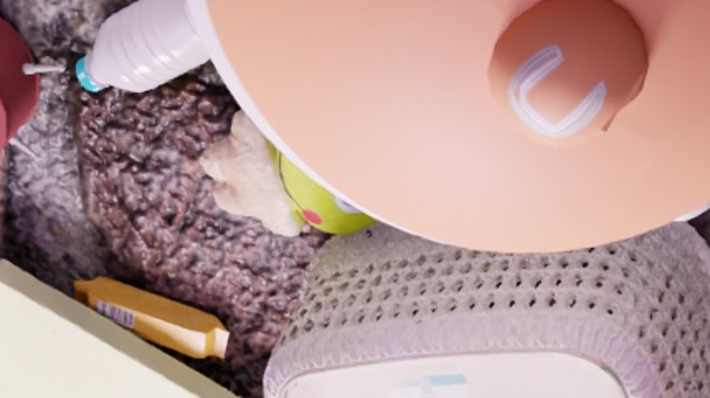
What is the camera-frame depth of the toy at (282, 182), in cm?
80.7
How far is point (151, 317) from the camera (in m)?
0.907
